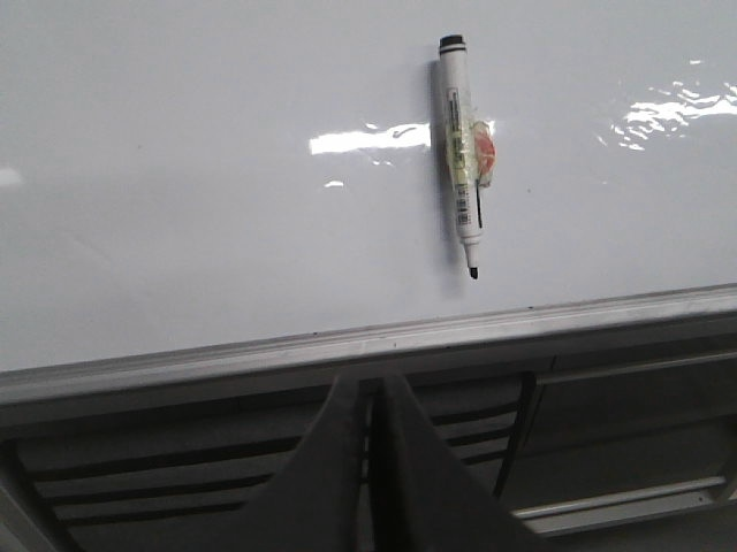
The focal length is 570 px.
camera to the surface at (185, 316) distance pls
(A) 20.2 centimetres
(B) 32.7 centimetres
(B)
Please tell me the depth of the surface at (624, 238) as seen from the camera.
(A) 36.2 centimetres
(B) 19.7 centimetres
(A)
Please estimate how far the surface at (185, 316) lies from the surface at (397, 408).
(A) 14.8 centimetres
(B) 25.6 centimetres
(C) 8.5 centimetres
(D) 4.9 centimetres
(B)
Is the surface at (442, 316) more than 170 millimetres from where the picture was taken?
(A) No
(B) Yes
(B)
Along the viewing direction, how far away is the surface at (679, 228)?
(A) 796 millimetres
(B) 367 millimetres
(B)
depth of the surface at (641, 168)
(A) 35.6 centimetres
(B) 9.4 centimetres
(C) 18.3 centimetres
(A)
